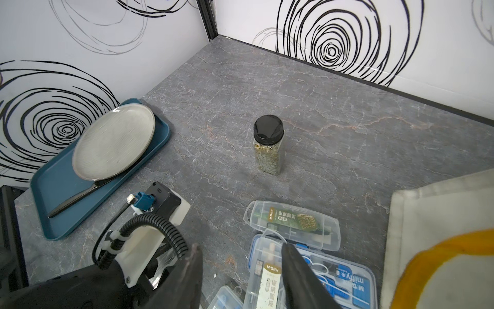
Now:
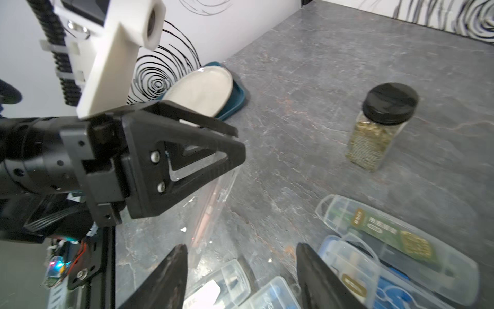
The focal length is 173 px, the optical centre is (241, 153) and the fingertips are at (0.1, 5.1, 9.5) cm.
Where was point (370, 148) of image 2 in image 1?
[268, 160]
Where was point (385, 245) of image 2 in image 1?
[290, 229]
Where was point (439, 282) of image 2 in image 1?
[322, 241]
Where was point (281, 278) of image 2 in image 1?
[225, 286]
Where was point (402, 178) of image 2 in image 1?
[296, 174]
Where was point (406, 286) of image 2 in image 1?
[306, 253]
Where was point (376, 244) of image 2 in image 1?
[286, 230]
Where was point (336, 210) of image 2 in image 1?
[257, 213]
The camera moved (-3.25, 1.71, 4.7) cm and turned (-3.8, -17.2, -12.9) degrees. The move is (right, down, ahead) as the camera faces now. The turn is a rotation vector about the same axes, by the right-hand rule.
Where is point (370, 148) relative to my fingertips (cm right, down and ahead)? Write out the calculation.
In image 1: (268, 160)
Lens distortion: small
With the camera's turn undone = (268, 160) rotated by (3.8, 17.2, 12.9) degrees = (324, 161)
Parallax in x = 324 − 370 = -46 px
Pixels from centre = 324 − 241 = 83 px
Depth = (focal length × move right − pixels from centre × move ahead) ÷ parallax = (173 × (-3.25) − 83 × 4.7) ÷ (-46) = (-562.25 − 390.1) ÷ (-46) = -952.35 ÷ (-46) = 20.7 cm
Right of the camera = (x − centre x) × depth ÷ focal length = (370 − 241) × 20.7 ÷ 173 = 15.4 cm
Down from the camera = (y − centre y) × depth ÷ focal length = (148 − 153) × 20.7 ÷ 173 = -0.6 cm
Offset = (right, down, depth) − fingertips = (15.4, -0.6, 20.7) − (0.1, 5.1, 9.5) = (15.3, -5.7, 11.2) cm
Between the fingers? no
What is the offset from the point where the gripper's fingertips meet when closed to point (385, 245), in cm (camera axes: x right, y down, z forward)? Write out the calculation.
In image 1: (290, 229)
Lens distortion: small
With the camera's turn undone = (290, 229) rotated by (3.8, 17.2, 12.9) degrees = (330, 240)
Parallax in x = 330 − 385 = -55 px
Pixels from centre = 330 − 241 = 89 px
Depth = (focal length × move right − pixels from centre × move ahead) ÷ parallax = (173 × (-3.25) − 89 × 4.7) ÷ (-55) = (-562.25 − 418.3) ÷ (-55) = -980.55 ÷ (-55) = 17.8 cm
Right of the camera ≈ 14.8 cm
Down from the camera ≈ 8.8 cm
Offset = (right, down, depth) − fingertips = (14.8, 8.8, 17.8) − (0.1, 5.1, 9.5) = (14.7, 3.7, 8.3) cm
Between the fingers? no
